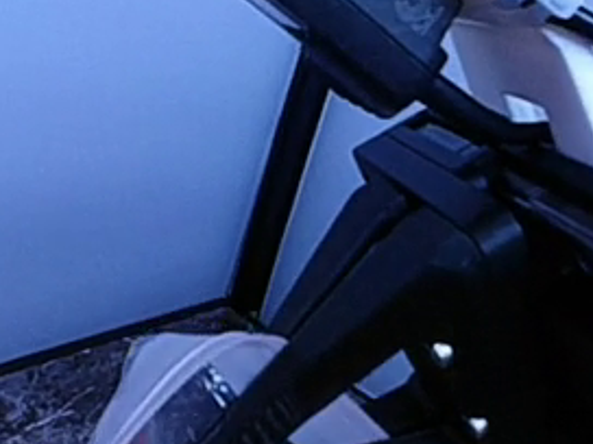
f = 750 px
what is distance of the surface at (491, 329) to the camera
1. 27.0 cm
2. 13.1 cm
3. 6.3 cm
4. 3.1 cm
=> 2.
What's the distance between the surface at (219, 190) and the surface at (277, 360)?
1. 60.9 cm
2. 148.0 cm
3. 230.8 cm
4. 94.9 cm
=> 1.
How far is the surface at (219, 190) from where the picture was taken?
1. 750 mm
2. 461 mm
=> 1.
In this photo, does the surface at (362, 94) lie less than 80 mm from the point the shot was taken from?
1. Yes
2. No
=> 2.
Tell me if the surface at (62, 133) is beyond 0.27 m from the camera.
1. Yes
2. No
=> 1.
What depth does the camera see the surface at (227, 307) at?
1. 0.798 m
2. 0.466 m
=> 1.
